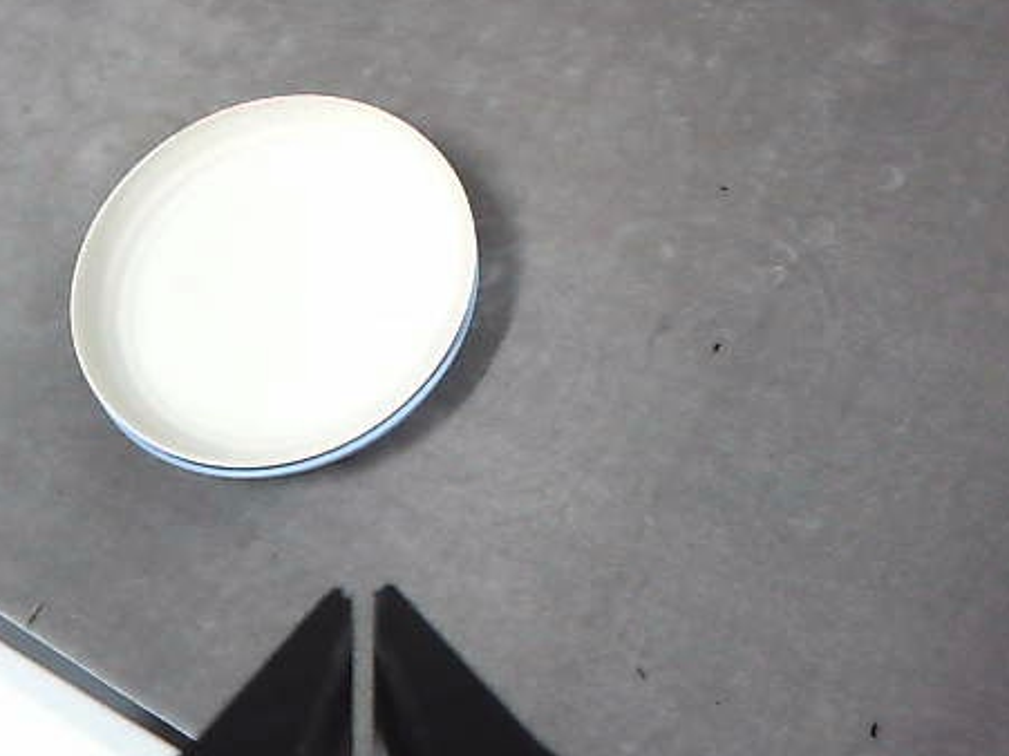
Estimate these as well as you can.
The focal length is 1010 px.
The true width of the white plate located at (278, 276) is 7.9 inches.
